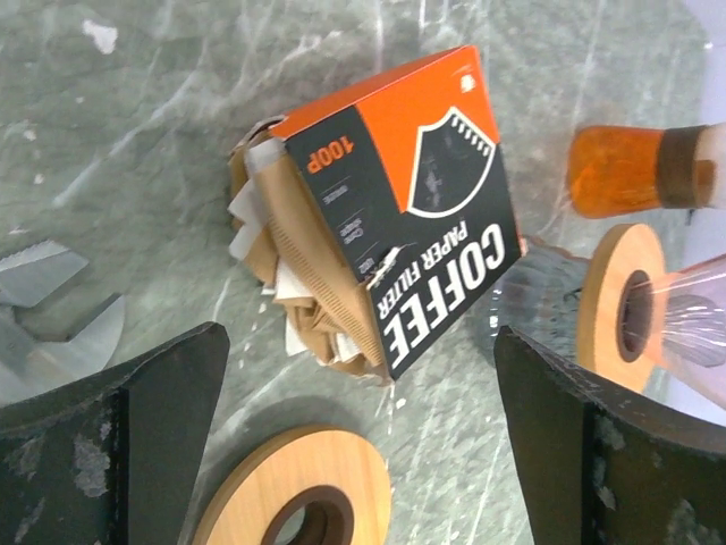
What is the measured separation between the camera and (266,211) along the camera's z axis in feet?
0.715

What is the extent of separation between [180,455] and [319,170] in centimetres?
12.4

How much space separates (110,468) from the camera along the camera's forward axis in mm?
87

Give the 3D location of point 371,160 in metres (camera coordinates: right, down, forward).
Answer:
(0.004, -0.050, 0.219)

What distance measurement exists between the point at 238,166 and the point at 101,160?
5.4 cm

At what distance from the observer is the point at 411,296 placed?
9.76 inches

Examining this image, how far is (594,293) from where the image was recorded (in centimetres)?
27.4

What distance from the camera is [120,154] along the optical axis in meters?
0.205

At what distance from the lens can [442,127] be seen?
0.246 metres

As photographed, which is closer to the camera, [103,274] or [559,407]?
[559,407]

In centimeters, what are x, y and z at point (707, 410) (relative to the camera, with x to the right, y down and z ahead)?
(53.4, 21.3, 73.2)

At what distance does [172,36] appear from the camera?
0.701 ft

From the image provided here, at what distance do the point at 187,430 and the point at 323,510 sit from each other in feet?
0.597

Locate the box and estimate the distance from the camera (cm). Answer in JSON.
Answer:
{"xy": [359, 353], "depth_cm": 26.2}

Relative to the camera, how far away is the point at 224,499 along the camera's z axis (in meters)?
0.225

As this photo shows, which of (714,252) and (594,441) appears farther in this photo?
(714,252)

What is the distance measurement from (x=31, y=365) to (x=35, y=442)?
13.1 cm

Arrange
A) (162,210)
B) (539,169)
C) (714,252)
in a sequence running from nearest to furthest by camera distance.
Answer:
1. (162,210)
2. (539,169)
3. (714,252)
